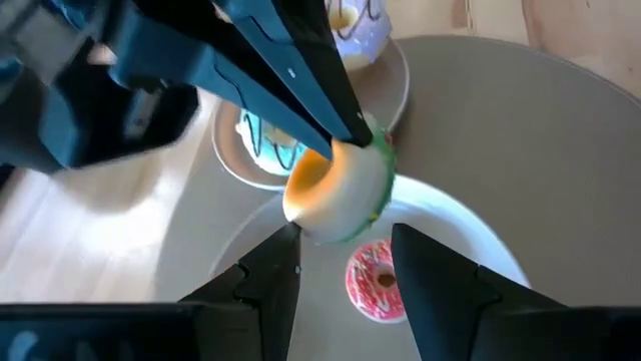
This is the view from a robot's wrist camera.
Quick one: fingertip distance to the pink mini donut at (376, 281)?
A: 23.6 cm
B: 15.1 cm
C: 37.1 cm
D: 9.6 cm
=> D
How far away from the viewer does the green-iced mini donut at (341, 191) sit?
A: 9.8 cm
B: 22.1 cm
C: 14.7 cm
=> A
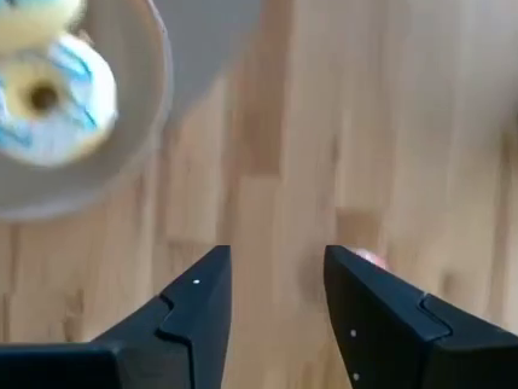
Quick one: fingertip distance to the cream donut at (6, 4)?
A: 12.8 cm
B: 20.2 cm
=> B
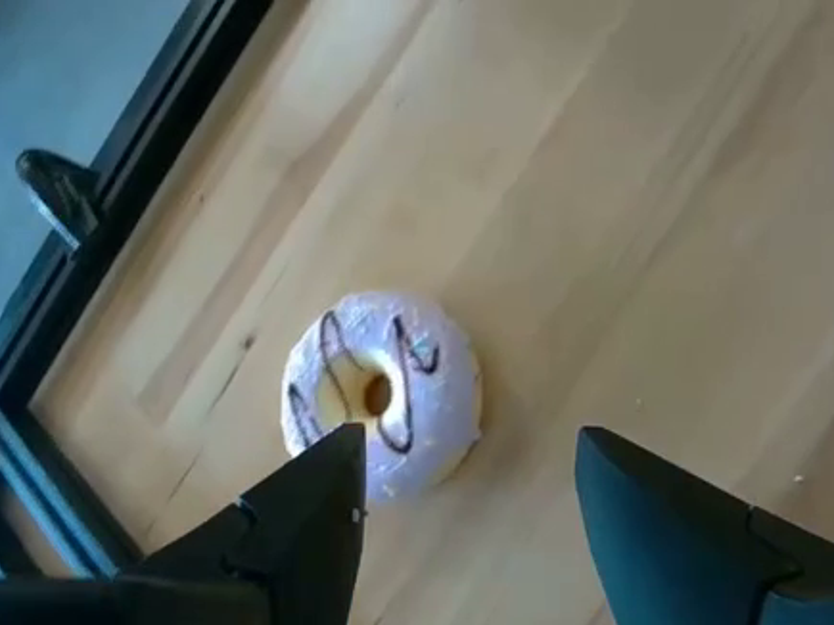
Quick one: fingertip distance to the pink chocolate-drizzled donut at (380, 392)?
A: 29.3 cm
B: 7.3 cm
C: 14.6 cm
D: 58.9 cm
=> C
